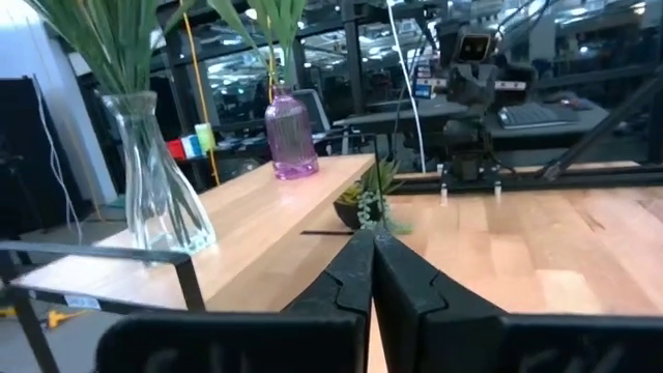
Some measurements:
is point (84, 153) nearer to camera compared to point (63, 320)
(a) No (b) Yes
a
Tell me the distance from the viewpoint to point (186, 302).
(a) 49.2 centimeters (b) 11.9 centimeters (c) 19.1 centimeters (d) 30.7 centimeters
c
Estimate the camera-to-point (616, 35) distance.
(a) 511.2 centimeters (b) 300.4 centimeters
b
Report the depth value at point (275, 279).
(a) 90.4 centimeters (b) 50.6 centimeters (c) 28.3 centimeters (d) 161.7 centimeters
b
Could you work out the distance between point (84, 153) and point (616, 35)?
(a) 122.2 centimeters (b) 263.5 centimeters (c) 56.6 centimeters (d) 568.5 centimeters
d
